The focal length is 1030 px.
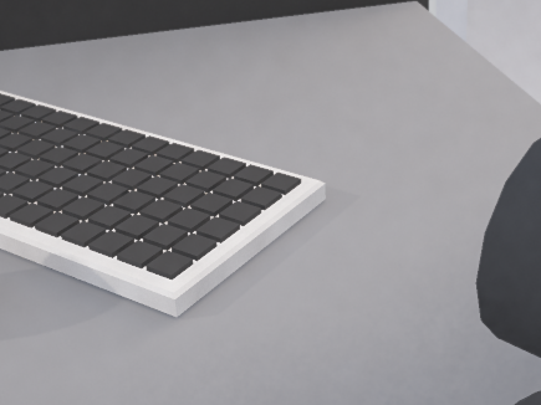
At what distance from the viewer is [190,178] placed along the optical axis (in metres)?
0.577

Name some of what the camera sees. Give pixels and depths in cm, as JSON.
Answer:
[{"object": "keyboard", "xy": [75, 190], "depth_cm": 57.2}]

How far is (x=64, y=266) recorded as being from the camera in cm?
52.4

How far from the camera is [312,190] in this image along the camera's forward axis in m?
0.566

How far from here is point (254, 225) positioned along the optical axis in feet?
1.753

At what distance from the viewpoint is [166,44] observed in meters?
0.813

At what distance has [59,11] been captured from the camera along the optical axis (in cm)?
81.1

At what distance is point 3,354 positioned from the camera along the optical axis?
475mm
